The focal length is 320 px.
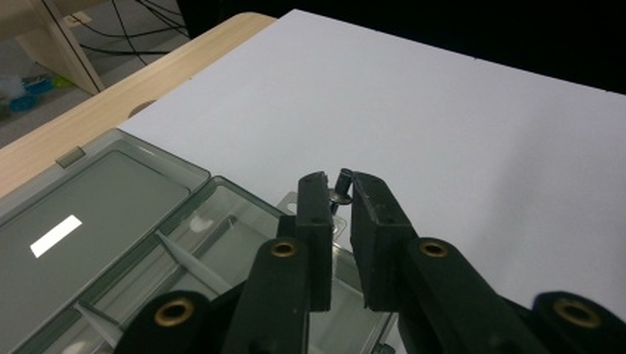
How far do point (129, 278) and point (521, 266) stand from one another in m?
0.248

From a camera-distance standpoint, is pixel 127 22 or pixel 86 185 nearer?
pixel 86 185

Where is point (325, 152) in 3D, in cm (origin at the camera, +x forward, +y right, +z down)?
(26.9, 1.0, -2.1)

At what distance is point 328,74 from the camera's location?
340 millimetres

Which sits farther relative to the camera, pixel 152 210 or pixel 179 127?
pixel 179 127

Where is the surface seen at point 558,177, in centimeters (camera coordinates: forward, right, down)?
(24.7, 19.1, 0.0)

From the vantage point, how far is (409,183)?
0.247m

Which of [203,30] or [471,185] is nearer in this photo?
[471,185]

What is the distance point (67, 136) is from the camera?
314 mm

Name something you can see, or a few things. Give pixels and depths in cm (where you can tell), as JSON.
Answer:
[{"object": "tiny screw", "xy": [341, 189]}, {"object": "open box", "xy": [148, 244], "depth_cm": 17.5}]

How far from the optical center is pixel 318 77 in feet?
1.109

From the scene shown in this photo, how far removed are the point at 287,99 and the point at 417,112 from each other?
0.409 ft

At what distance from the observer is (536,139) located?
27.4 centimetres

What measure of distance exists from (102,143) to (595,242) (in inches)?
14.86

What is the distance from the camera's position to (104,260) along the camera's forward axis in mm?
205

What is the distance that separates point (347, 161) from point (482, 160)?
110 millimetres

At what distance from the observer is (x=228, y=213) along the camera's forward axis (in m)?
0.225

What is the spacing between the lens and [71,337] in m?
0.176
